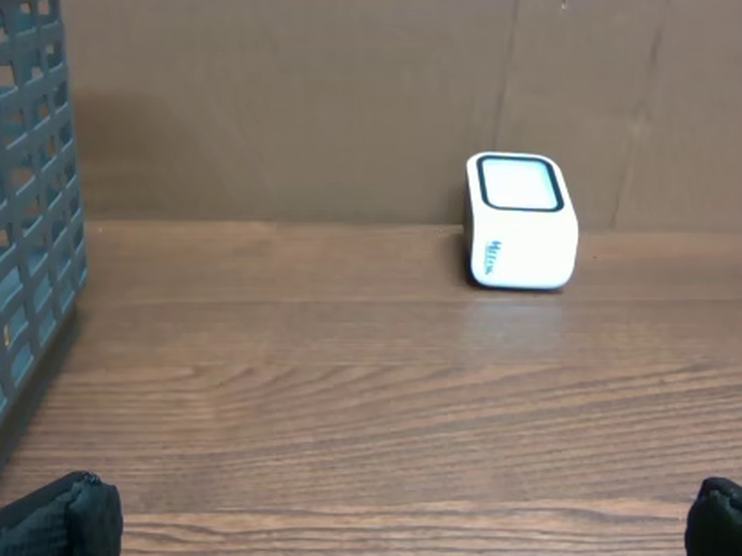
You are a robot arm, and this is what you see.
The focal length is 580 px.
Query: Does the white scanner lie within pixel columns 0 to width / 2?
Result: no
Query: Which border of the frame, right or left, lies nearest the white scanner?
Result: right
